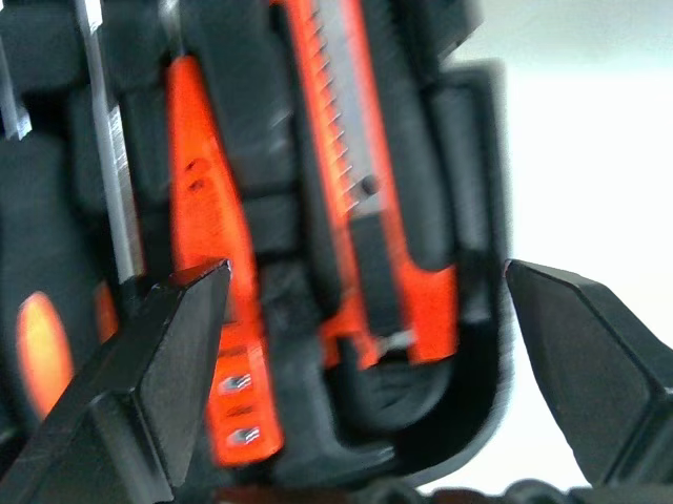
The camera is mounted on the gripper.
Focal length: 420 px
In this image, the depth of point <164, 443> is roughly 6.6 cm.
The z-distance from the camera to point <47, 230> is 9.2 cm.
The photo places point <172, 382> at a depth of 6.8 cm.
